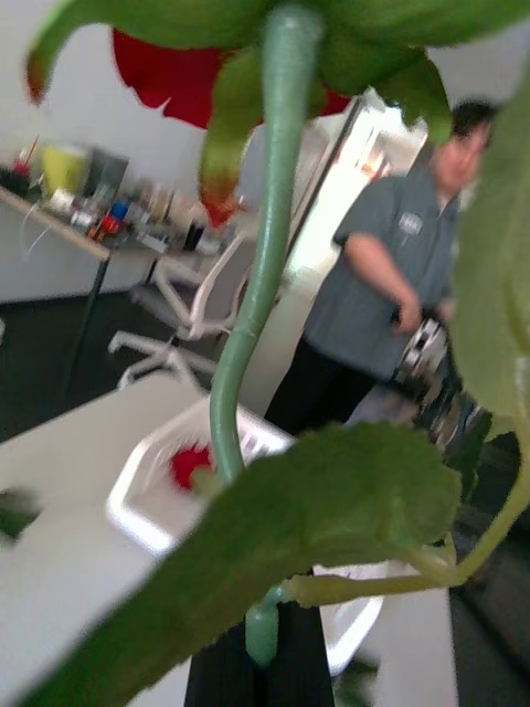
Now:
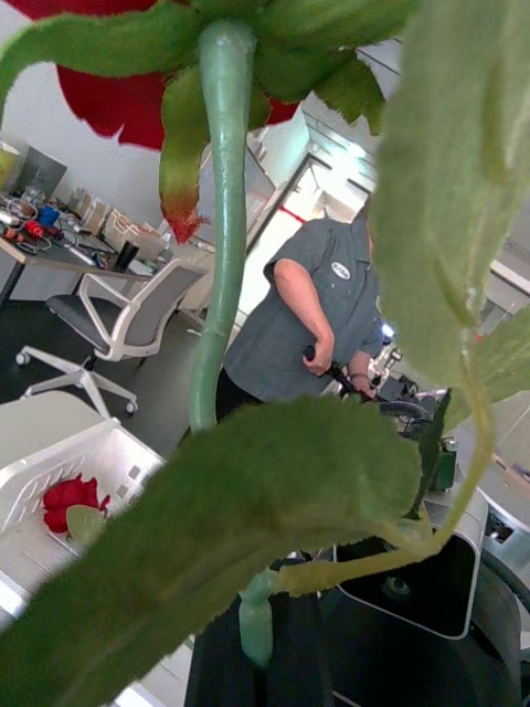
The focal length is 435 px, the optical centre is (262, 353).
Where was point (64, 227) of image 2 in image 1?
[134, 218]
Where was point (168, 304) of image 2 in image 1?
[239, 277]
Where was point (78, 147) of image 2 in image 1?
[135, 138]
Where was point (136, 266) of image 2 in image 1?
[203, 245]
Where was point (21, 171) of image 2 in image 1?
[90, 171]
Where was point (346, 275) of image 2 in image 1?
[417, 226]
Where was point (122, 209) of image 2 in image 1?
[182, 191]
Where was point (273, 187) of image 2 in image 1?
[327, 138]
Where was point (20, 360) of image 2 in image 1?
[114, 347]
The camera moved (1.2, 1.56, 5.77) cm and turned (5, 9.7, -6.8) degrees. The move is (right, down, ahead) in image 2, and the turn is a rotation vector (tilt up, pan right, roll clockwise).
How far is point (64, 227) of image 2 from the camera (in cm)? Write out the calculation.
Same point in image 1: (134, 218)
Lens distortion: small
Corrected for the turn = (134, 218) rotated by (-5, -9.7, 6.8) degrees = (69, 232)
Disparity in x = 69 - 64 = 5 px, too small to triangulate
Estimated depth ≈ 228.7 cm
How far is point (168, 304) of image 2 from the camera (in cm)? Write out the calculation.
Same point in image 1: (239, 277)
Lens distortion: small
Corrected for the turn = (239, 277) rotated by (-5, -9.7, 6.8) degrees = (172, 308)
Disparity in x = 172 - 168 = 4 px, too small to triangulate
Estimated depth ≈ 233.6 cm
